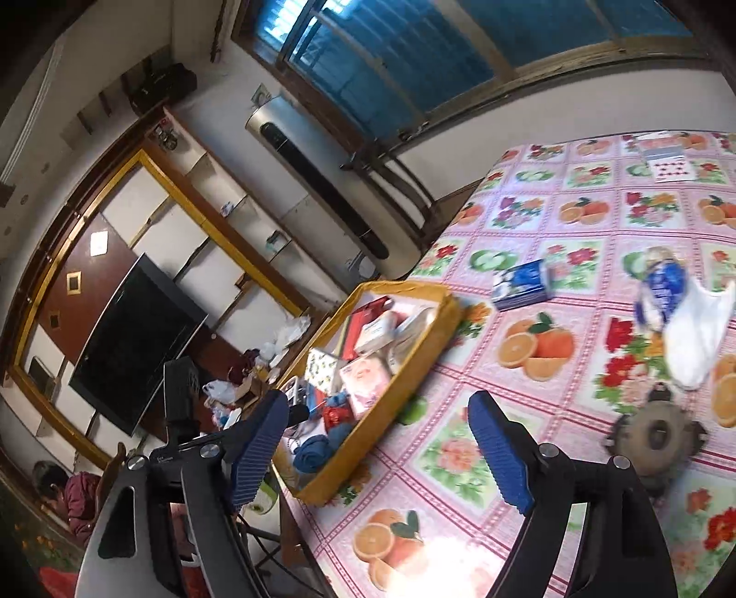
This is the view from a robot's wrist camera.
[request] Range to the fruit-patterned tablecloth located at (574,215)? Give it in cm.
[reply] 32.9
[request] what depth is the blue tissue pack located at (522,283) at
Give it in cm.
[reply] 29.6
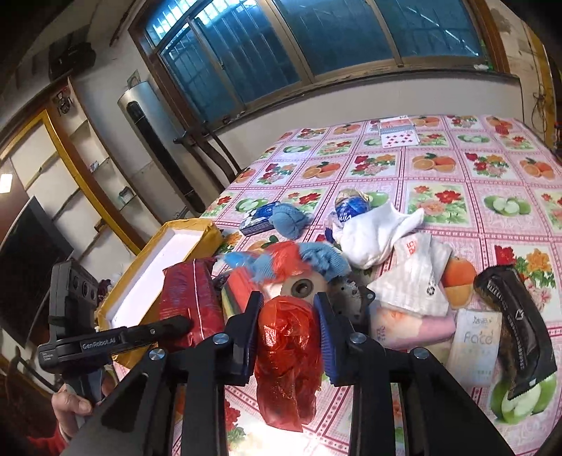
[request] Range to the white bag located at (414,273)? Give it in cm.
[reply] 14.0
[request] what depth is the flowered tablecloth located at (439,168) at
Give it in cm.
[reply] 29.5
